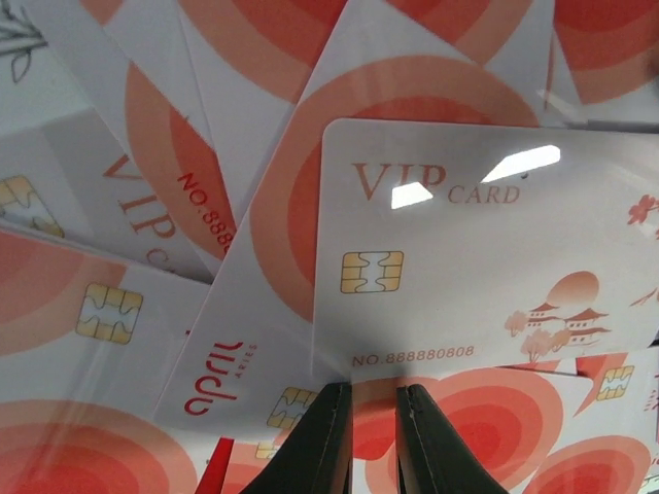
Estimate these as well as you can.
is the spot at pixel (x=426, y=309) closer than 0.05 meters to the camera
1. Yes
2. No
2
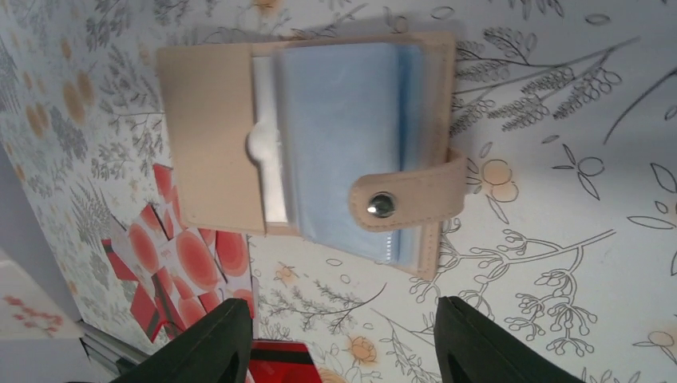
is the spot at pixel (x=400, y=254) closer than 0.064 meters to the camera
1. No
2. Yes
1
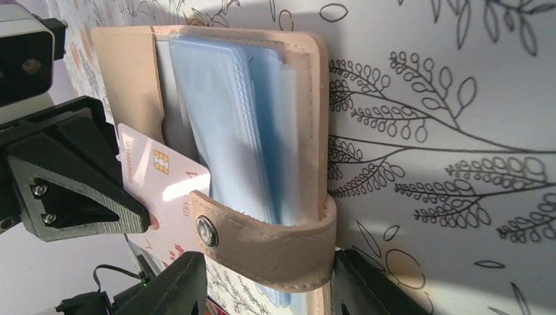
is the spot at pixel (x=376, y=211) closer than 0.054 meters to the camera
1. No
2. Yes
1
